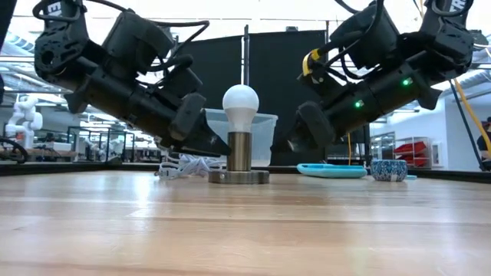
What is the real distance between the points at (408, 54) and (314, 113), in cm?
15.8
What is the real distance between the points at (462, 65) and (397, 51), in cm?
8.7
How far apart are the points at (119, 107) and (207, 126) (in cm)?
11.4
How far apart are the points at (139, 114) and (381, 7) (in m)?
0.344
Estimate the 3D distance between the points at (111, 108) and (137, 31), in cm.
10.3
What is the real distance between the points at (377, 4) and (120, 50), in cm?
31.9
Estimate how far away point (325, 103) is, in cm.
33.8
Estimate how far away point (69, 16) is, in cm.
34.4
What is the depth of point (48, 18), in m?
0.341
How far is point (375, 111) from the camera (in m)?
0.320
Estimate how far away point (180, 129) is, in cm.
28.0
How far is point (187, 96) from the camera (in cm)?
29.0
